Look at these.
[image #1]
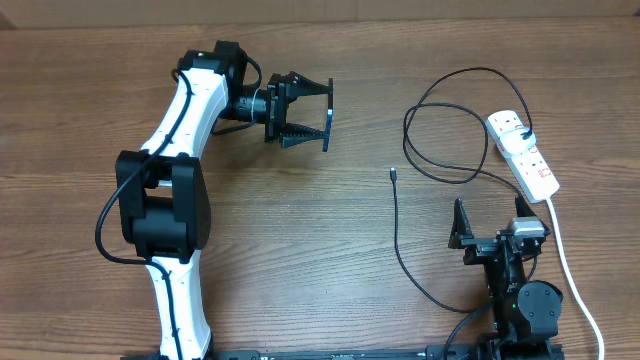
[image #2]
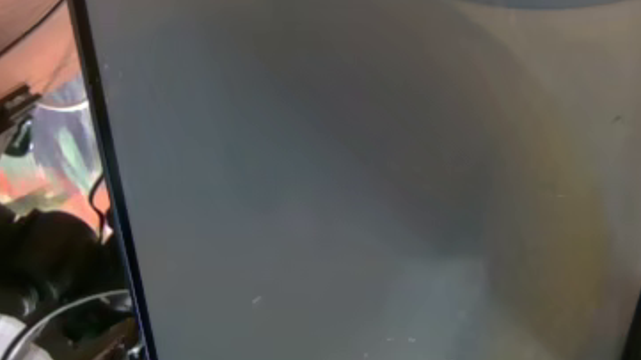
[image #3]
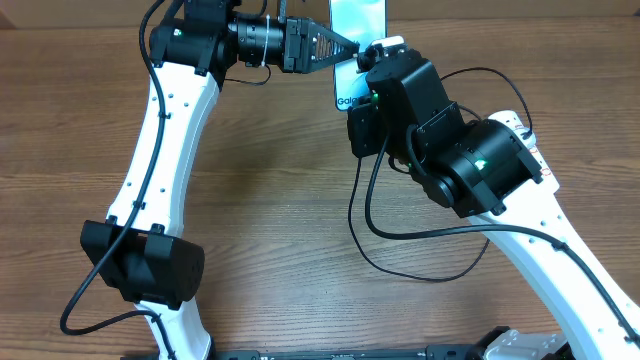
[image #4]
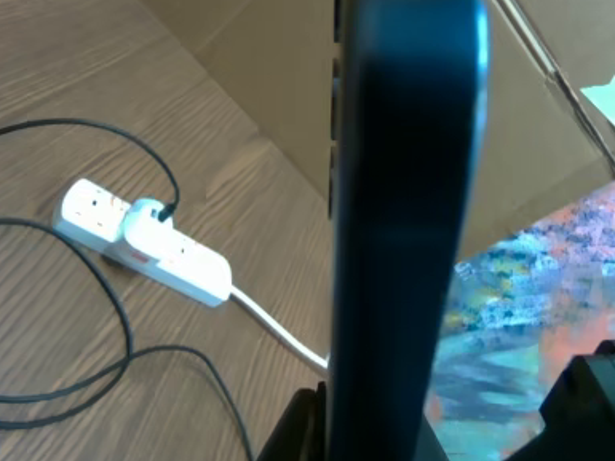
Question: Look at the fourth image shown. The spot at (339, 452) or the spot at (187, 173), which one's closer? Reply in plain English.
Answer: Out of the spot at (187, 173) and the spot at (339, 452), closest to the camera is the spot at (339, 452).

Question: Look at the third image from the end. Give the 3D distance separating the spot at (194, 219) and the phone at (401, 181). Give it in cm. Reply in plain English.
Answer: The vector from the spot at (194, 219) to the phone at (401, 181) has a length of 2.7 cm.

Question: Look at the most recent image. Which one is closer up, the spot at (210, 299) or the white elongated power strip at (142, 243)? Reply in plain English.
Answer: Between the white elongated power strip at (142, 243) and the spot at (210, 299), the nearer to the camera turns out to be the white elongated power strip at (142, 243).

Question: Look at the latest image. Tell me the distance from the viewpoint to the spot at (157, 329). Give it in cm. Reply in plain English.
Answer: The spot at (157, 329) appears at a camera distance of 54.6 cm.

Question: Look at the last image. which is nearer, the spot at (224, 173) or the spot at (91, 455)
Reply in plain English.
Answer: Comparing the spot at (224, 173) and the spot at (91, 455), the smaller distance from the camera belongs to the spot at (91, 455).

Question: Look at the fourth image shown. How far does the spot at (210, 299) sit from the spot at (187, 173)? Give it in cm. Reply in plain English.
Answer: The Euclidean distance from the spot at (187, 173) to the spot at (210, 299) measures 19.6 cm.

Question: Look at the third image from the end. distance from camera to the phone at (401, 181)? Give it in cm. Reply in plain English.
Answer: The z-distance from the camera to the phone at (401, 181) is 7.1 cm.

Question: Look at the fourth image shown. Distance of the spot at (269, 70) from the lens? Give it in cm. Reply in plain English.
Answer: The depth of the spot at (269, 70) is 87.0 cm.

